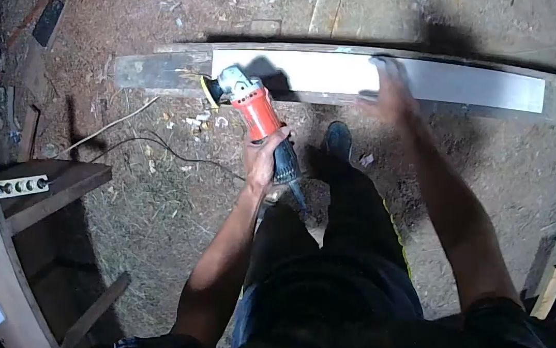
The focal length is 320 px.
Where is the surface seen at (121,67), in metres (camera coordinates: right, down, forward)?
(-0.446, -0.286, 0.786)

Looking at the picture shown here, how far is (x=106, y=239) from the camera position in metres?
1.511

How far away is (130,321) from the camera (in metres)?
1.647

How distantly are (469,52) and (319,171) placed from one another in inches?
31.20

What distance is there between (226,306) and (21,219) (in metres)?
0.902

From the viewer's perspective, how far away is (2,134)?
1451mm

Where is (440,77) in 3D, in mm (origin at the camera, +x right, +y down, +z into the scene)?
(394, -227, 675)

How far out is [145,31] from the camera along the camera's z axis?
1.208 metres

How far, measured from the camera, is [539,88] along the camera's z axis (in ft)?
2.048

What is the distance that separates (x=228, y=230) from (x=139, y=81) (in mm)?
524

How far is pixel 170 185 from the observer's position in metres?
1.400

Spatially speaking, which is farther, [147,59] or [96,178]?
[96,178]

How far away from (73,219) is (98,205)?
181mm

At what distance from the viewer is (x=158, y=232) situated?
147.4 cm

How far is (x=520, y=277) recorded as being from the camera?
1.368 meters

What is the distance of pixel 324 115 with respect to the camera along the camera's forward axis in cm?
124.5

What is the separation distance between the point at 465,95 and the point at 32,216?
56.74 inches

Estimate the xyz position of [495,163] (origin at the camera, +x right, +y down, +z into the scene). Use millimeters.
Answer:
(981, -22, 1204)

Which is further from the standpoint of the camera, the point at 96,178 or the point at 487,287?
the point at 96,178

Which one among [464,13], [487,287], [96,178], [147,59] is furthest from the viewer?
[96,178]

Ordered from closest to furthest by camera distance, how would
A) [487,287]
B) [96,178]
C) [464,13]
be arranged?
1. [487,287]
2. [464,13]
3. [96,178]

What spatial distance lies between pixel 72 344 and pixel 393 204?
4.972 feet
